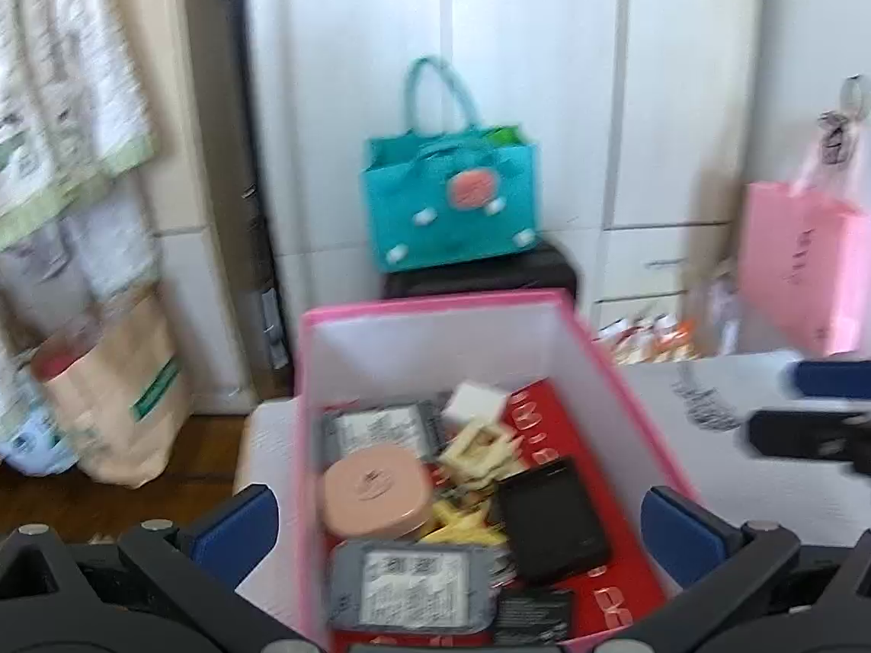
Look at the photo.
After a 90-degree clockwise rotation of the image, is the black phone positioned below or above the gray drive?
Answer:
below
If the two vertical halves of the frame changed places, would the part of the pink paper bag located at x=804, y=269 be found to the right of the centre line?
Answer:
no
